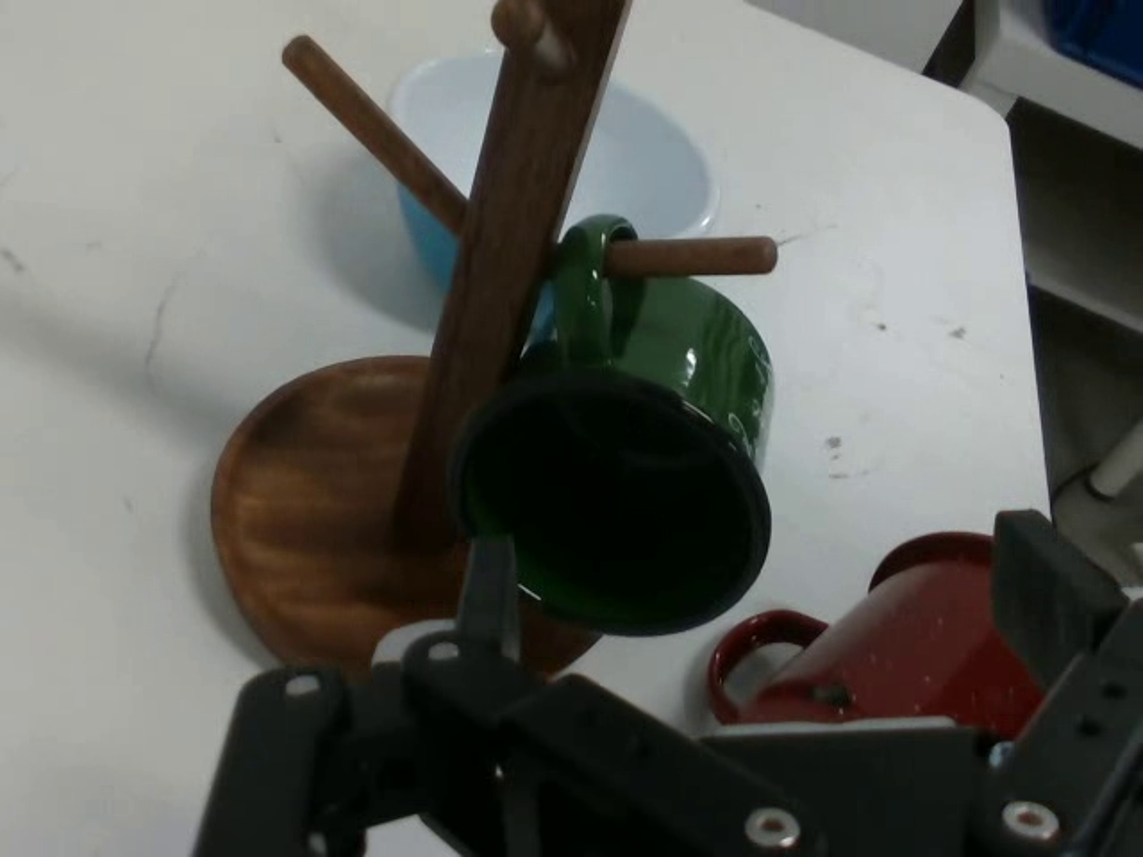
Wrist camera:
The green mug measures 0.08 m across.
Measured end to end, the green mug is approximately 0.11 m.
